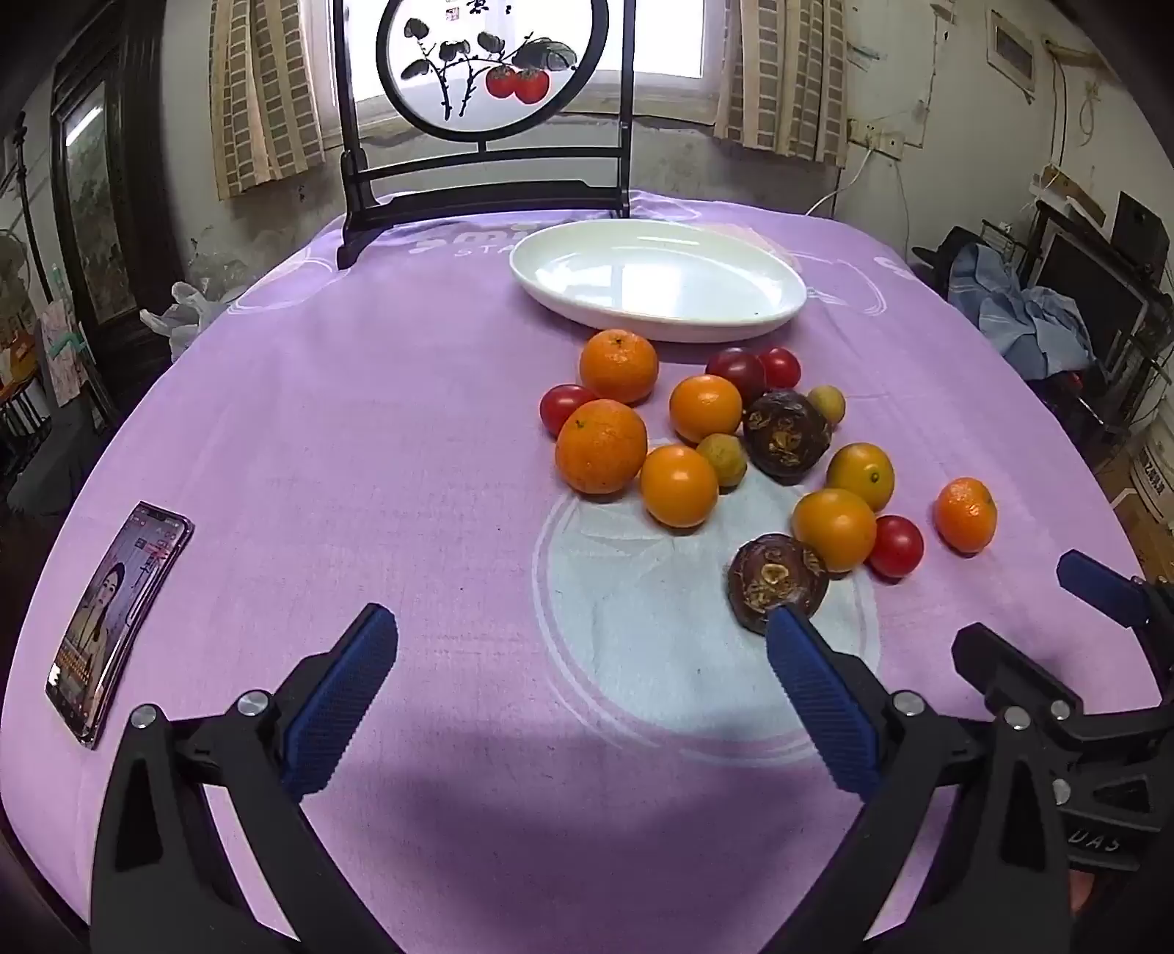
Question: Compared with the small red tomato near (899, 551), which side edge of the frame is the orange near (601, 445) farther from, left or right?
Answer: right

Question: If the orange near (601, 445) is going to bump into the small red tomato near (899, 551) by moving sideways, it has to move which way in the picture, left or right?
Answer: right

